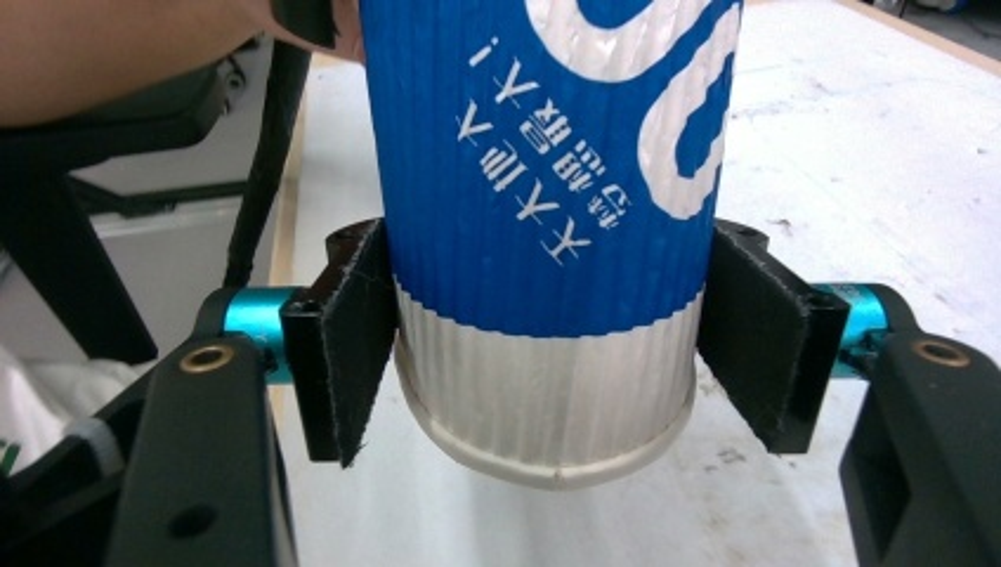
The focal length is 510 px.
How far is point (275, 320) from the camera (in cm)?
8.4
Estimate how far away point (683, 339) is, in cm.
9.3
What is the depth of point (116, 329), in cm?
42.0
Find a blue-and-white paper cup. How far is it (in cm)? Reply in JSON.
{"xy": [551, 100], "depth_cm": 7.0}
